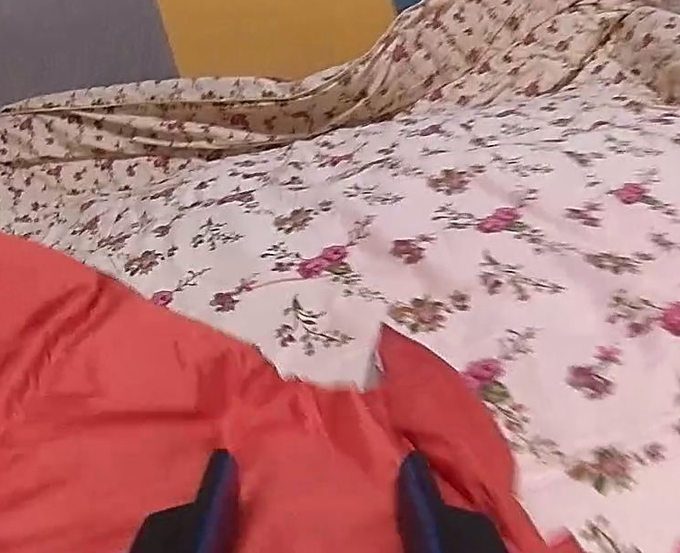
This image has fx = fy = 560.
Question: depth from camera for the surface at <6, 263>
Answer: Approximately 6.1 inches.

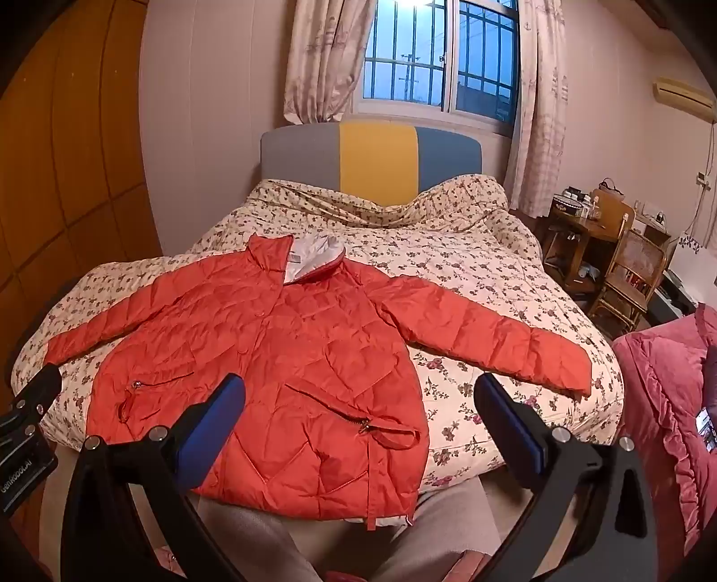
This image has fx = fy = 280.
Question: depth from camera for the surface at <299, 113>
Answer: Approximately 45.9 inches.

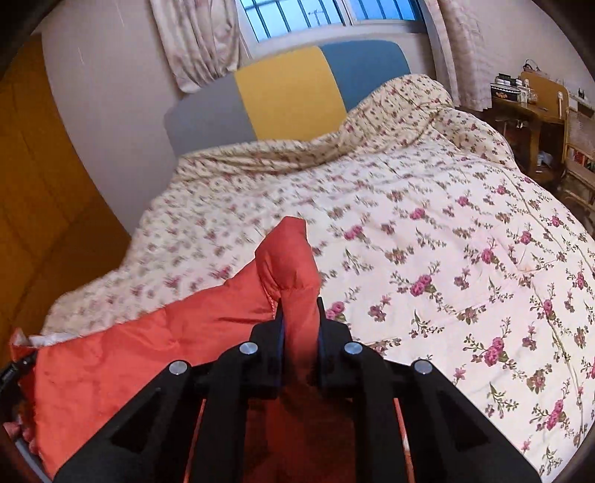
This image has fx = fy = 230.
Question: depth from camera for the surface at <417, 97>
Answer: Approximately 26.8 inches.

